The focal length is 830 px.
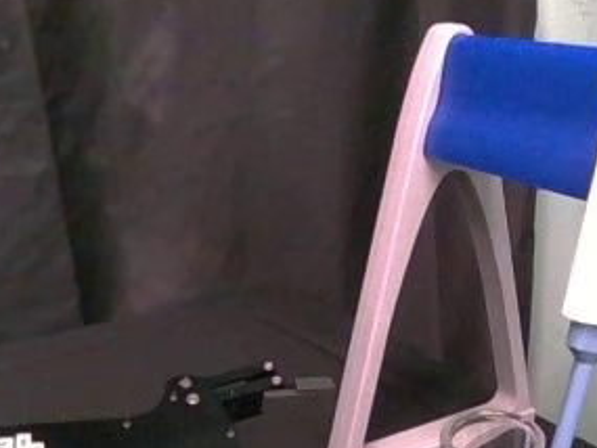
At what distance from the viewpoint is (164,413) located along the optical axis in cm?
35.6

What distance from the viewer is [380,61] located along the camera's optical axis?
2.680ft

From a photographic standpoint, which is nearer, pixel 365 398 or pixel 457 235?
pixel 365 398

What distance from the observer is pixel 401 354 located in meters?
0.684

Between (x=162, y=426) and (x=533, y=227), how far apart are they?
2.057ft

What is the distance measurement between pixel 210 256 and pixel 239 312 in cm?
7.0

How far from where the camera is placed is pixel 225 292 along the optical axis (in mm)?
828

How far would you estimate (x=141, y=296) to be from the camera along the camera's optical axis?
2.613 feet

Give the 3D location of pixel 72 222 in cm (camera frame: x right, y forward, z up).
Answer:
(-19.2, 74.9, -0.2)

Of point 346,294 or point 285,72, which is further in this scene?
point 346,294

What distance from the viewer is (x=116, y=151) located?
751 mm

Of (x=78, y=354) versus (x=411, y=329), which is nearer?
(x=78, y=354)

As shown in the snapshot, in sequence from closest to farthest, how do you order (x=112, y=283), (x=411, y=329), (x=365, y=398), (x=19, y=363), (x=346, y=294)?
(x=365, y=398) → (x=19, y=363) → (x=112, y=283) → (x=346, y=294) → (x=411, y=329)

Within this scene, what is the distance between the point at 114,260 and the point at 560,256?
1.560 feet

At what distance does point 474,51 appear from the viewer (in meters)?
0.440

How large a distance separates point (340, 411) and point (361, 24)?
1.398 ft

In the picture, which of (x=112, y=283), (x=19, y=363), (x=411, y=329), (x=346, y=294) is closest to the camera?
(x=19, y=363)

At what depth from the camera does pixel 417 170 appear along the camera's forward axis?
47.1cm

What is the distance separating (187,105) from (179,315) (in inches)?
7.42

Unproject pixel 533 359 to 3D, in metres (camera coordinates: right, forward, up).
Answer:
(0.282, 0.960, -0.162)

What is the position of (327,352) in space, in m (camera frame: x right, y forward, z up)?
(0.025, 0.691, -0.109)

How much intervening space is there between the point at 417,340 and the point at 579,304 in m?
0.620

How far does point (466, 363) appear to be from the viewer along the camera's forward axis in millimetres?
934
